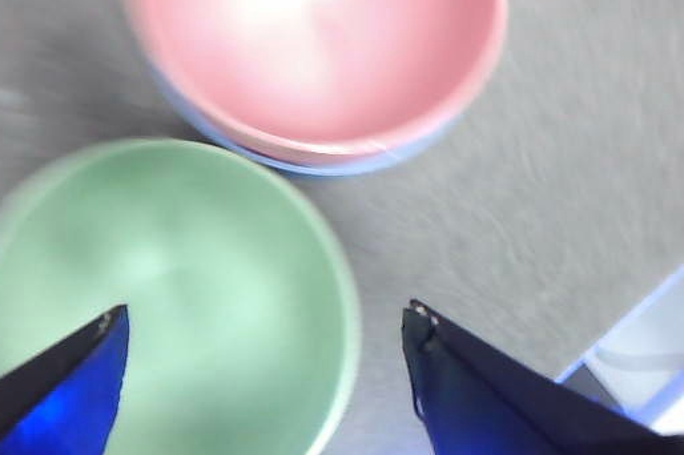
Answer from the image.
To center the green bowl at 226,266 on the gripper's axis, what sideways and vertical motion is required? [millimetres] Left 20 mm / down 63 mm
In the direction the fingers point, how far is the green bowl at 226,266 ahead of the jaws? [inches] 6.0 in
